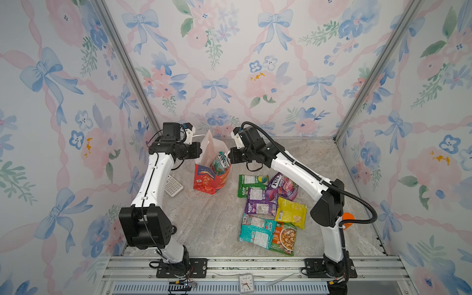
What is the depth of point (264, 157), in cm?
60.3
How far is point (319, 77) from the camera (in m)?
0.955
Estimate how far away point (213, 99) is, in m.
1.055
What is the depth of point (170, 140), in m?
0.632
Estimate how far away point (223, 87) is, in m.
1.000
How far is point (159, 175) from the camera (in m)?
0.504
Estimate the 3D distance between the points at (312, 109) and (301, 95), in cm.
13.3
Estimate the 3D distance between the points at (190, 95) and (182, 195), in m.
0.555
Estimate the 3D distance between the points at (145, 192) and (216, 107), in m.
0.755
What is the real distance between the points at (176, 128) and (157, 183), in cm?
24.4
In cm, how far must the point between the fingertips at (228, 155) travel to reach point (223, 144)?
6.1
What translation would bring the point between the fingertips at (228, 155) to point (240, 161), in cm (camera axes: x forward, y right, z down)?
-8.9, 5.2, 2.3
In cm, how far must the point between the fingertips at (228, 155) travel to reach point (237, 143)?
10.8
